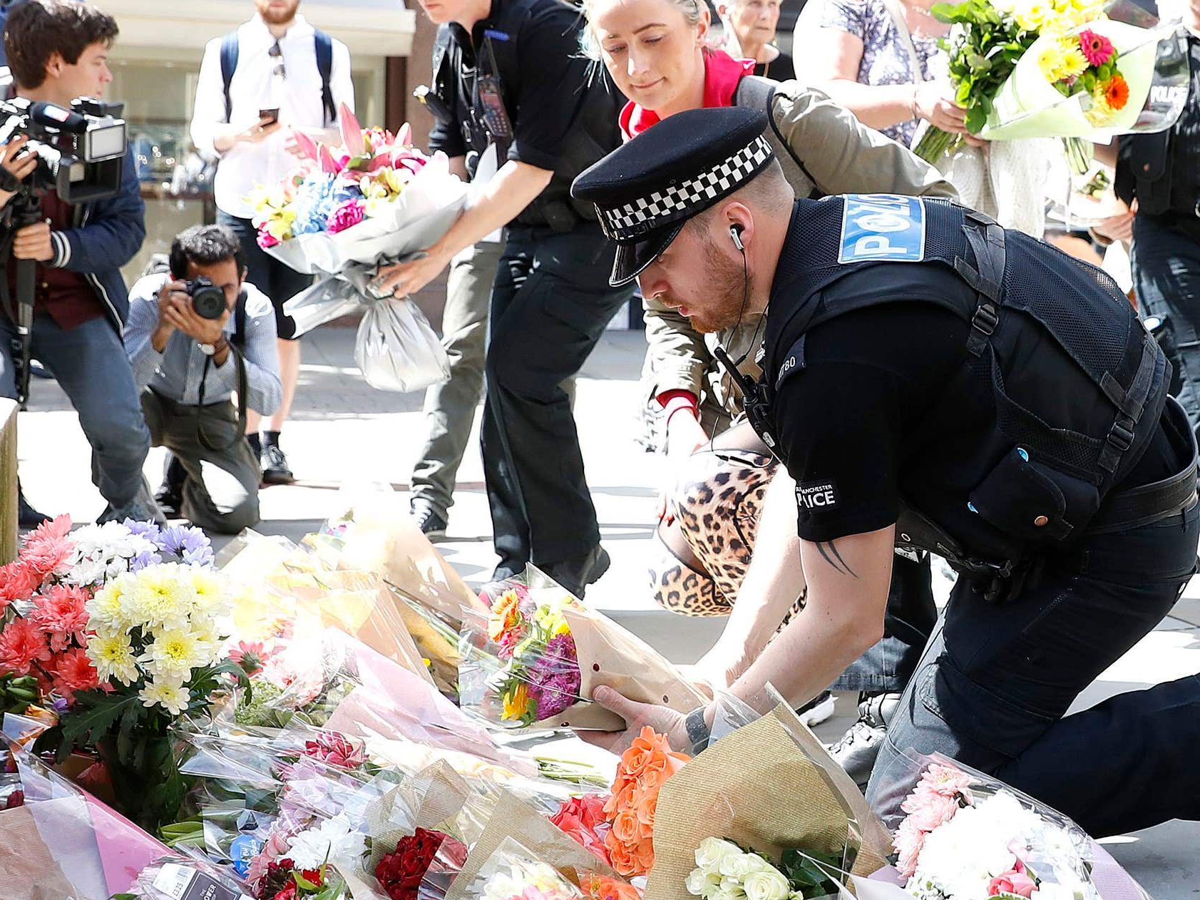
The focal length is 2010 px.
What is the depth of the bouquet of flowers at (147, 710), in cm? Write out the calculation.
Edges: (200, 565), (140, 825)
Physical size ≈ 40.7 cm
Size in pixels = √((200 - 140)² + (825 - 565)²) = 267 px
Depth = focal length × physical size / size in pixels = 2010 × 40.7 / 267 = 306.4 cm
